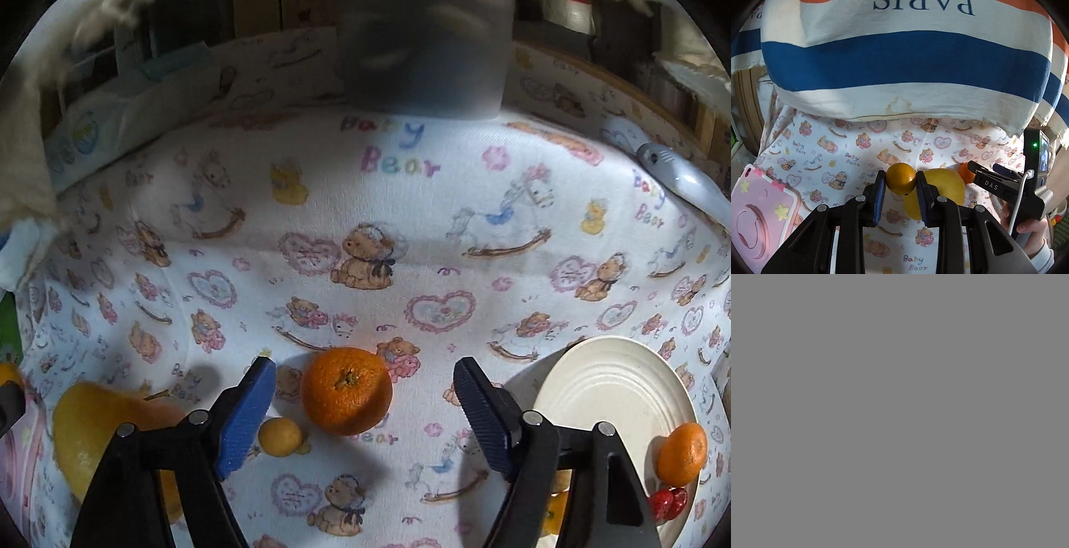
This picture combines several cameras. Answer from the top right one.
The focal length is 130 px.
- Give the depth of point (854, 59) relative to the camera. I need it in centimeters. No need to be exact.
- 12 cm
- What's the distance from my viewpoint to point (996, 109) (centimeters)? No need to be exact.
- 12 cm
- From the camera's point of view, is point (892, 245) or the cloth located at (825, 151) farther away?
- the cloth located at (825, 151)
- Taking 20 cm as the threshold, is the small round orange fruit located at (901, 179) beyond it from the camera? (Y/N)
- N
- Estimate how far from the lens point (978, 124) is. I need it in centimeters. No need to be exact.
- 22 cm
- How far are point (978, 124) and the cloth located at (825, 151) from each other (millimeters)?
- 311 mm
